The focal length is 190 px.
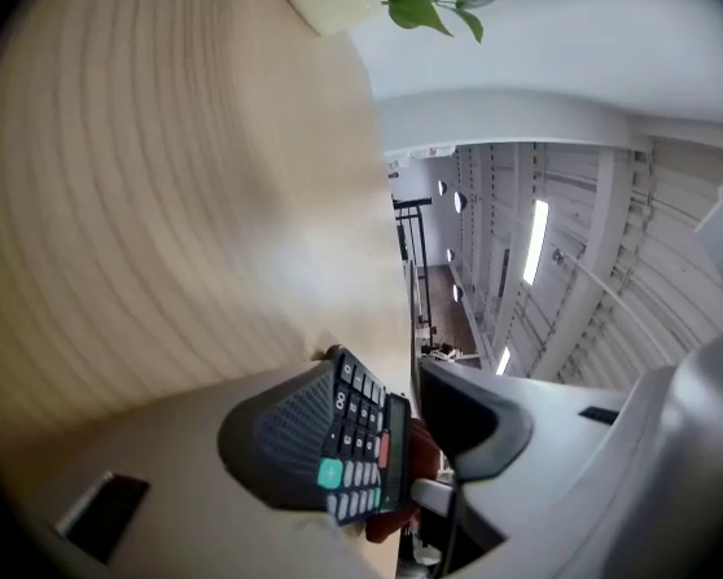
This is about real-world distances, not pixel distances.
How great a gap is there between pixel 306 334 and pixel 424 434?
171 millimetres

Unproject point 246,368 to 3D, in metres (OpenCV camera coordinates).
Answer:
(-0.048, 0.034, 0.074)

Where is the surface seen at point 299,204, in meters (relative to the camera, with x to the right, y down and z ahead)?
(-0.040, -0.054, 0.113)

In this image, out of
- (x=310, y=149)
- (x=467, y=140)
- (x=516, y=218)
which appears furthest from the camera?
(x=516, y=218)

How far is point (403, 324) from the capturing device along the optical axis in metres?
0.647

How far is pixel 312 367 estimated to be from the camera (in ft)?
0.300

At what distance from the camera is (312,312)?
0.126m

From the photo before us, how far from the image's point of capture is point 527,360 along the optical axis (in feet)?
10.040

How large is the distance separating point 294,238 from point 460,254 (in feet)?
16.831

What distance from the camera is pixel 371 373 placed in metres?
0.167

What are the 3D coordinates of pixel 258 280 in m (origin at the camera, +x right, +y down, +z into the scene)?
(-0.046, -0.003, 0.083)

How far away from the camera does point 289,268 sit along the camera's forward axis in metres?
0.105

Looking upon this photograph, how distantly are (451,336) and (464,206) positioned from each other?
3040 millimetres

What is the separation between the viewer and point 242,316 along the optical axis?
74 mm

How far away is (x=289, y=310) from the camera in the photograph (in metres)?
0.104

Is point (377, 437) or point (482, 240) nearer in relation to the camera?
point (377, 437)

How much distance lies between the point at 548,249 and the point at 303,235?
356.9cm

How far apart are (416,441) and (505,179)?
4.470 m

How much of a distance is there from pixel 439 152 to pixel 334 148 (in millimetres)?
1885

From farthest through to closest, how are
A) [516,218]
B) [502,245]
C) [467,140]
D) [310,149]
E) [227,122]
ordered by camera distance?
[502,245], [516,218], [467,140], [310,149], [227,122]

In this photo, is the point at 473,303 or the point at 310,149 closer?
the point at 310,149

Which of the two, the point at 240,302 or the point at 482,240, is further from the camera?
the point at 482,240

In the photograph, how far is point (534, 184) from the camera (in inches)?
84.85
